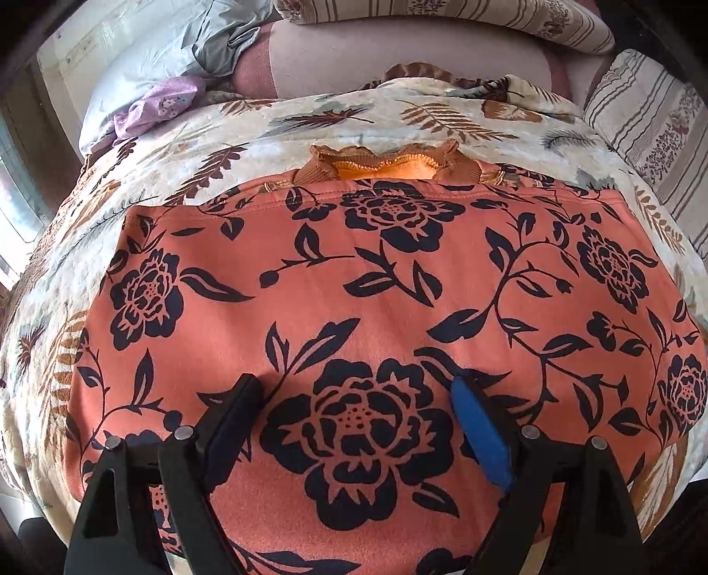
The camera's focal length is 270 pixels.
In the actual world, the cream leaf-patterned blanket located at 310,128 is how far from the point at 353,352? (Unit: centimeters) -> 30.8cm
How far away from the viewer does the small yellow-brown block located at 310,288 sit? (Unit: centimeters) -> not found
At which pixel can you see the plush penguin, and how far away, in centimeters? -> not found
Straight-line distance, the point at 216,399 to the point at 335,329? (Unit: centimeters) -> 6.3cm
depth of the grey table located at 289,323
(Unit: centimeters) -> not in view
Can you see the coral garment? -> yes
